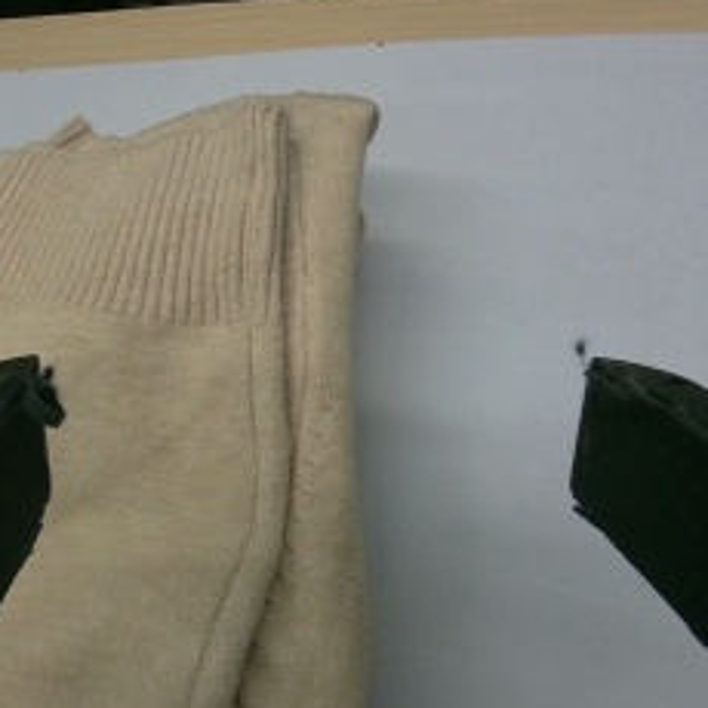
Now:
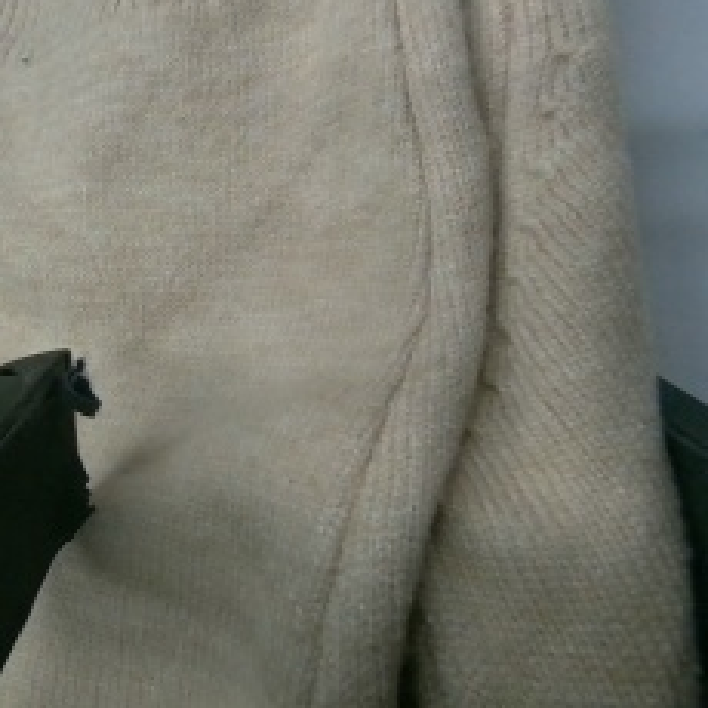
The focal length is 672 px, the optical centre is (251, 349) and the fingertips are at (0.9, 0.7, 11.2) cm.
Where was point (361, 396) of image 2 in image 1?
[215, 573]
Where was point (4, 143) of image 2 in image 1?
out of view
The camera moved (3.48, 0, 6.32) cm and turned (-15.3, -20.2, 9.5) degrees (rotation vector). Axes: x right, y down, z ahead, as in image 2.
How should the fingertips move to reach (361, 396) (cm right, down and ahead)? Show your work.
Same point in image 1: (215, 573)
Lens distortion: small
With the camera's turn undone = (215, 573) rotated by (15.3, 20.2, -9.5) degrees = (478, 374)
Shift in x = 478 − 361 = 117 px
Pixels from centre = 478 − 251 = 227 px
Depth = (focal length × move right − pixels from centre × move ahead) ÷ shift = (672 × 3.48 − 227 × 6.32) ÷ 117 = (2338.56 − 1434.64) ÷ 117 = 903.92 ÷ 117 = 7.7 cm
Right of the camera = (x − centre x) × depth ÷ focal length = (361 − 251) × 7.7 ÷ 672 = 1.3 cm
Down from the camera = (y − centre y) × depth ÷ focal length = (396 − 349) × 7.7 ÷ 672 = 0.5 cm
Offset = (right, down, depth) − fingertips = (1.3, 0.5, 7.7) − (0.9, 0.7, 11.2) = (0.4, -0.2, -3.5) cm
Would closing now pinch that exact spot? maybe
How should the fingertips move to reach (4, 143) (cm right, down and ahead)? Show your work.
Same point in image 1: out of view, so can't triangulate
Depth ≈ 13.0 cm
Right of the camera = (x − centre x) × depth ÷ focal length = (4 − 251) × 13.0 ÷ 672 = -4.8 cm
Down from the camera = (y − centre y) × depth ÷ focal length = (143 − 349) × 13.0 ÷ 672 = -4.0 cm
Offset = (right, down, depth) − fingertips = (-4.8, -4.0, 13.0) − (0.9, 0.7, 11.2) = (-5.7, -4.7, 1.8) cm
Would closing now pinch that exact spot? no
